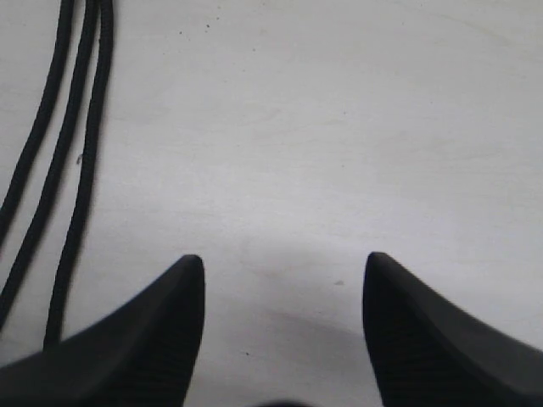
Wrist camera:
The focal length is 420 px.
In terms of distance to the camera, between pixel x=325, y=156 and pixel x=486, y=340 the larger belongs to pixel x=325, y=156.
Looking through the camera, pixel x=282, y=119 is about 23 centimeters away.
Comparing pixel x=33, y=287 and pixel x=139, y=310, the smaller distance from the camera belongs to pixel x=139, y=310.
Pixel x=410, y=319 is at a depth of 9 centimeters.
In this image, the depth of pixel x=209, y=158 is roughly 23 centimeters.
